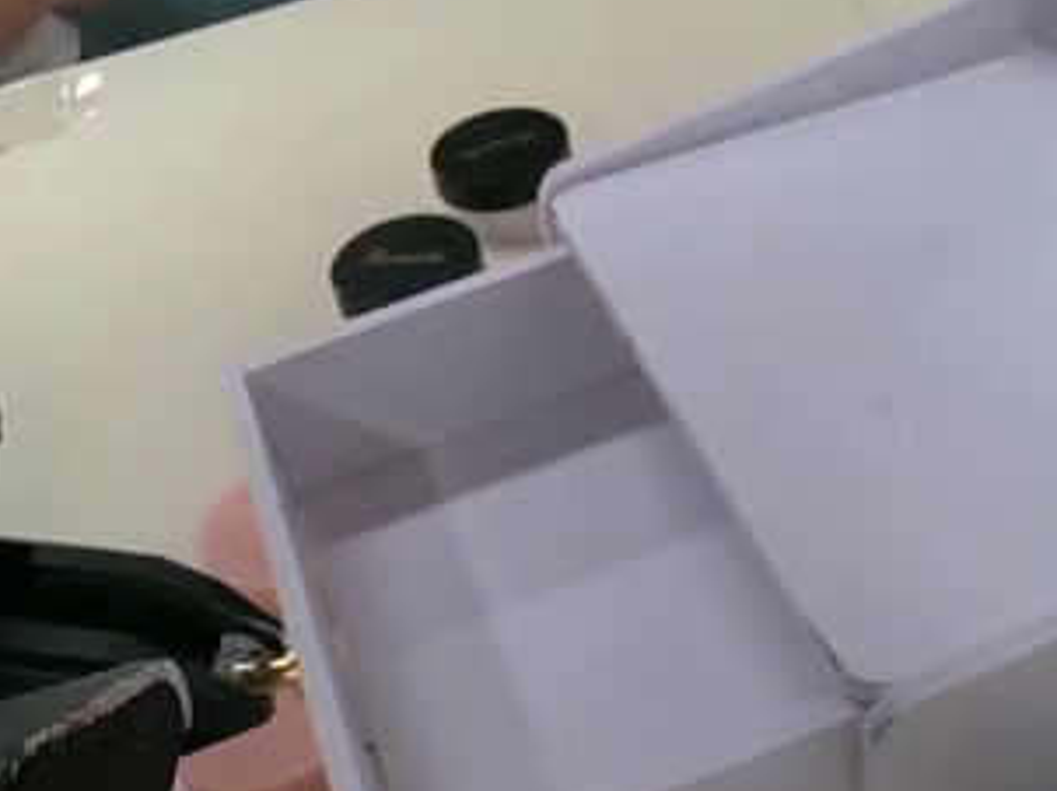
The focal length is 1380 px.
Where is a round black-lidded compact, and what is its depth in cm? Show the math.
Location: (400, 257)
Endpoints: (333, 283), (474, 231)
Span in the image = sqrt((474 - 333)^2 + (283 - 231)^2) = 150 px
Actual span: about 5.2 cm
Distance from the camera = focal length * actual span / span in the image = 1380 * 5.2 / 150 = 47.8 cm
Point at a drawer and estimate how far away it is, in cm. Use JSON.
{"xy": [586, 729], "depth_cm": 26.4}
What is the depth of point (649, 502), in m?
0.30
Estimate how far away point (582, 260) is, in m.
0.29
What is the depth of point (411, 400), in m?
0.31
